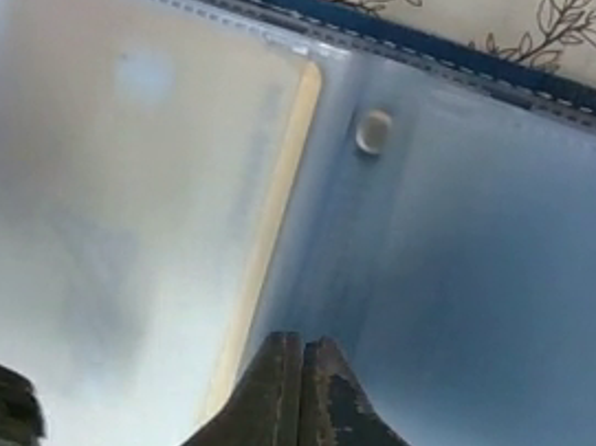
From where the picture was taken, the point at [159, 117] is about 148 millimetres away.
When the point at [561, 190] and the point at [58, 203] are compared by camera distance, the farther is the point at [58, 203].
The point at [438, 124] and the point at [330, 75] are 17 millimetres apart.
